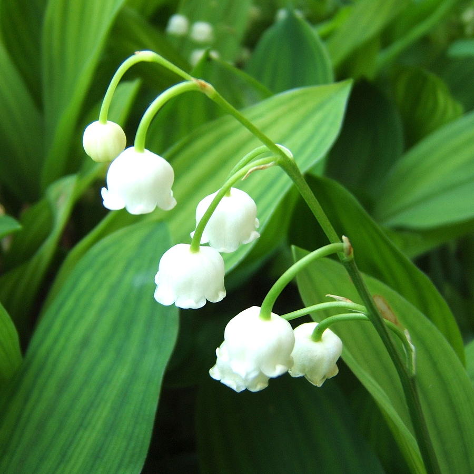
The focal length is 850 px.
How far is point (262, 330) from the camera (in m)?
0.086
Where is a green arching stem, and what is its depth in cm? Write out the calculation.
Position in the image: (355, 278)
Opposite edges: (210, 86), (439, 470)
Apparent span = √((439 - 210)² + (470 - 86)²) = 447 px
Physical span ≈ 4.8 cm
Depth = focal length × physical span / apparent span = 850 × 4.8 / 447 = 9.1 cm
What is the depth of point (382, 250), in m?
0.127
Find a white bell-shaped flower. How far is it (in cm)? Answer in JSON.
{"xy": [253, 351], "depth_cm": 8.6}
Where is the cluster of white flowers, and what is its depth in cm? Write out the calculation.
Position in the image: (206, 268)
Opposite edges: (98, 123), (314, 384)
Apparent span = √((314 - 98)² + (384 - 123)²) = 339 px
Physical span ≈ 3.6 cm
Depth = focal length × physical span / apparent span = 850 × 3.6 / 339 = 9.0 cm
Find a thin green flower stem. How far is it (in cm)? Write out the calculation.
Position in the image: (364, 317)
Opposite edges: (318, 322), (411, 345)
Apparent span = √((411 - 318)² + (345 - 322)²) = 96 px
Physical span ≈ 1.0 cm
Depth = focal length × physical span / apparent span = 850 × 1.0 / 96 = 8.9 cm
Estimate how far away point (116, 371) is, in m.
0.110
